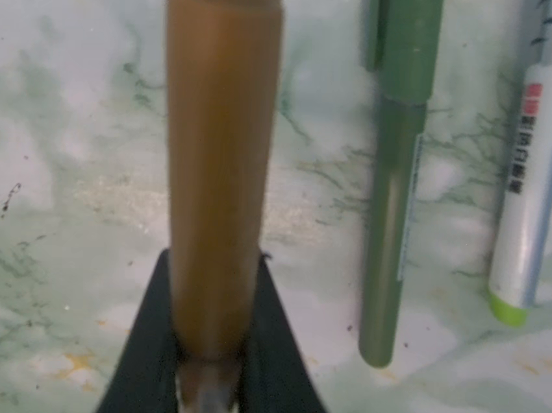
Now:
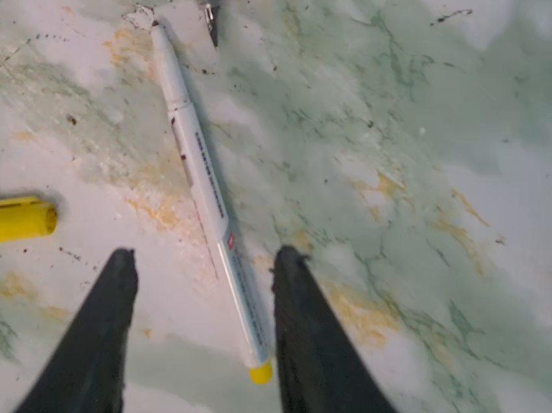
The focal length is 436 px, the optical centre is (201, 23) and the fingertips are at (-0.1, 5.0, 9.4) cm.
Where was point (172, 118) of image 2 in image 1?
out of view
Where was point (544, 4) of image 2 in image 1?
[63, 135]
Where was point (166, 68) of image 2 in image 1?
out of view
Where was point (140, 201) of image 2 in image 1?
out of view
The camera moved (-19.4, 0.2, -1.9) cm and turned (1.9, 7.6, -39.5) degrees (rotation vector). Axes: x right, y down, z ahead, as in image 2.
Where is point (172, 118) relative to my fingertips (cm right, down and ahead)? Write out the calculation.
Same point in image 1: out of view, so can't triangulate
Depth ≈ 15.8 cm
Right of the camera ≈ -1.1 cm
Down from the camera ≈ 3.3 cm
From the fingertips = (right, down, depth) - fingertips = (-1.1, 3.3, 15.8) - (-0.1, 5.0, 9.4) = (-1.0, -1.7, 6.4) cm
Between the fingers? no
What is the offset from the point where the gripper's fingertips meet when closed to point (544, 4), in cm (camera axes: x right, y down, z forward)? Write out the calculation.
Same point in image 1: (63, 135)
Lens distortion: small
With the camera's turn undone = (63, 135) rotated by (-1.9, -7.6, 39.5) degrees = (-49, 15)
Parallax in x = -49 - 544 = -593 px
Pixels from centre = -49 - 201 = -250 px
Depth = (focal length · move right - pixels from centre · move ahead) / parallax = (436 · (-19.4) - (-250) · (-1.9)) / (-593) = (-8458.4 - 475) / (-593) = -8933.4 / (-593) = 15.1 cm
Right of the camera = (x - centre x) · depth / focal length = (544 - 201) · 15.1 / 436 = 11.9 cm
Down from the camera = (y - centre y) · depth / focal length = (4 - 23) · 15.1 / 436 = -0.7 cm
From the fingertips = (right, down, depth) - fingertips = (11.9, -0.7, 15.1) - (-0.1, 5.0, 9.4) = (12.0, -5.7, 5.7) cm
Between the fingers? no
